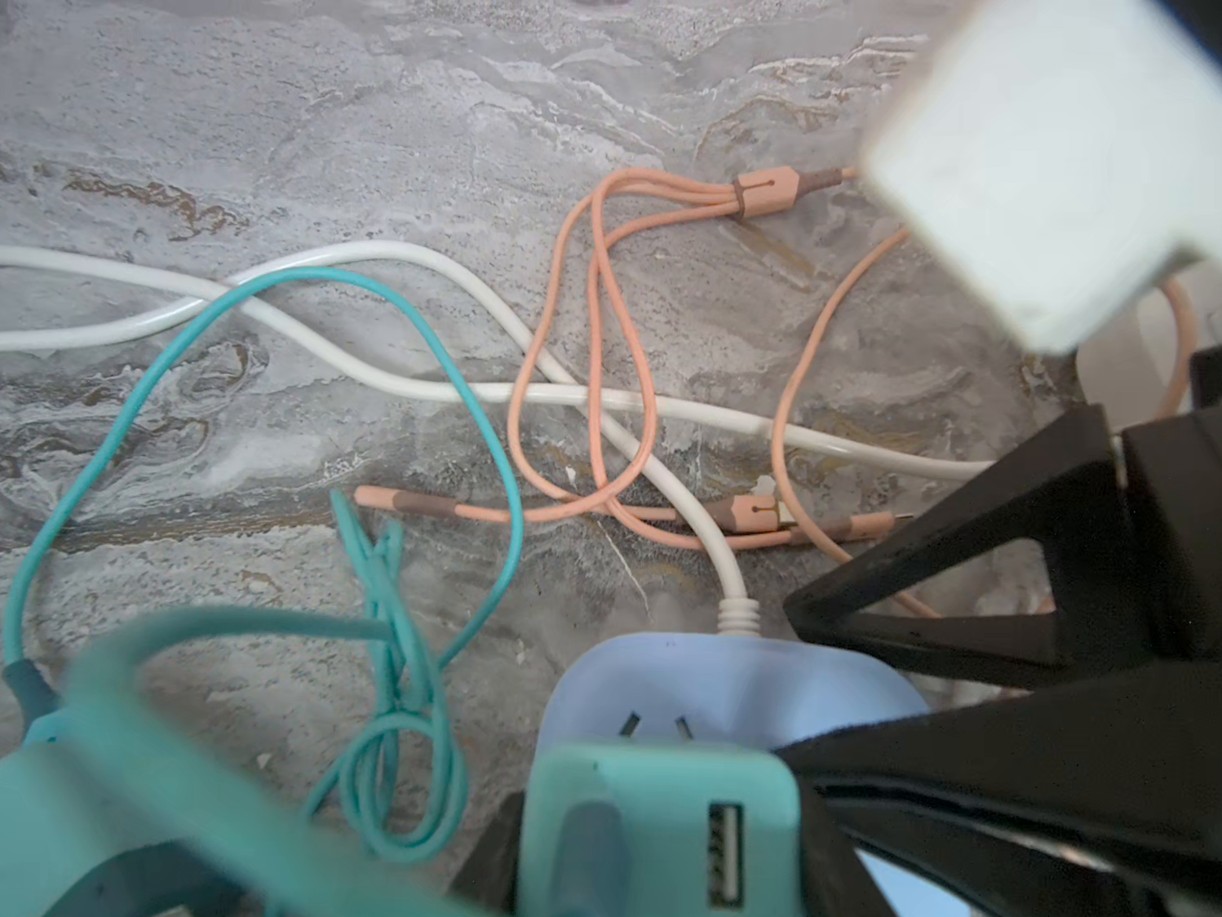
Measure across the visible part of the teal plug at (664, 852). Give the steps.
Physical size ≈ 4.0 cm
Edges: (520, 844), (800, 860)
Apparent size = √((800 − 520)² + (860 − 844)²) = 280 px
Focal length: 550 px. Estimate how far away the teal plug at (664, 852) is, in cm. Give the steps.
Distance = focal length × physical size ÷ apparent size = 550 × 4.0 ÷ 280 = 7.9 cm
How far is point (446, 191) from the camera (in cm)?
21.3
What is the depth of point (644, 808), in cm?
7.9
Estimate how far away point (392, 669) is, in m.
0.154
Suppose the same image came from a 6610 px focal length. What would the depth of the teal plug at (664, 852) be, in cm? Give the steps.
Distance = focal length × physical size ÷ apparent size = 6610 × 4.0 ÷ 280 = 94.4 cm
